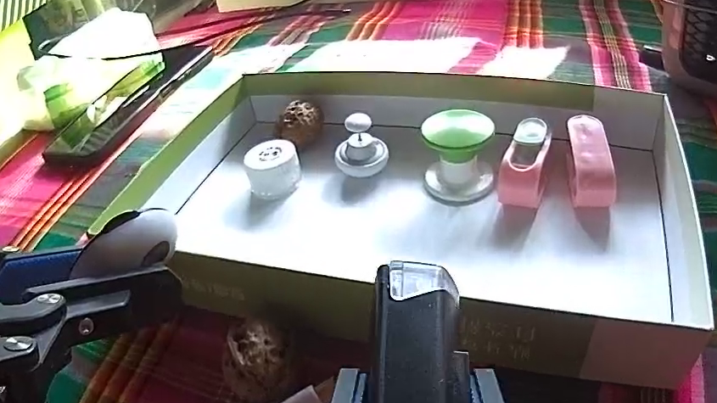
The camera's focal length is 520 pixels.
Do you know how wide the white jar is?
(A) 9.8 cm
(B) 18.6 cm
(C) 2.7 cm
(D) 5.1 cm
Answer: C
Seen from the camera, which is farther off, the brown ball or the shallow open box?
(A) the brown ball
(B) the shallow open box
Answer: A
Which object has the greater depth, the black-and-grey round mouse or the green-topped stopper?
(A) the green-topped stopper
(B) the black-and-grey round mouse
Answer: A
